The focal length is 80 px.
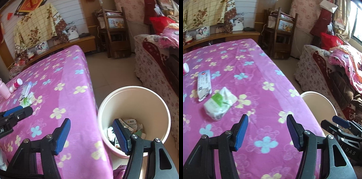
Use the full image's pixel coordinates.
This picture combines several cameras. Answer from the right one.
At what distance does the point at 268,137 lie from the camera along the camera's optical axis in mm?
152

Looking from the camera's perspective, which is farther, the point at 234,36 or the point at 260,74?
the point at 234,36

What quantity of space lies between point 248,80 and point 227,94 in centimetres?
9.0

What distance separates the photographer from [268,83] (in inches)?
10.24

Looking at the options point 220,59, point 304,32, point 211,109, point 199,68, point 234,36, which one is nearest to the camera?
point 211,109

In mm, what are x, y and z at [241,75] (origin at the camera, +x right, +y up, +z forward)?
(-100, 48, 264)

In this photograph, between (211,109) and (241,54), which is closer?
(211,109)

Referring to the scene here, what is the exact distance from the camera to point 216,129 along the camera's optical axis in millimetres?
133

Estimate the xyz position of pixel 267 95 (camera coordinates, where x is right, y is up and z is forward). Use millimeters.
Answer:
(-12, -17, 228)

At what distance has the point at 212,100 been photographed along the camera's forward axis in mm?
156

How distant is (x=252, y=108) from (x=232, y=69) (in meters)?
0.177

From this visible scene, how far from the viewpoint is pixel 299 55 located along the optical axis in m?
1.489

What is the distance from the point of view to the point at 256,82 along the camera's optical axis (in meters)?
0.253

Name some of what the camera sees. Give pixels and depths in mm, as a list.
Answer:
- wooden chair [280, 34]: 1160 mm
- crumpled white-and-green wrapper [220, 104]: 156 mm
- low cabinet [234, 36]: 987 mm
- pink flowered table [260, 77]: 275 mm
- flat white packet [204, 85]: 178 mm

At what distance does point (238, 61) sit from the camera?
12.63 inches

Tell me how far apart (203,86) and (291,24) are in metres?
1.502

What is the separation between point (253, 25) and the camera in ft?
4.007

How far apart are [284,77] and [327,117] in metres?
0.355
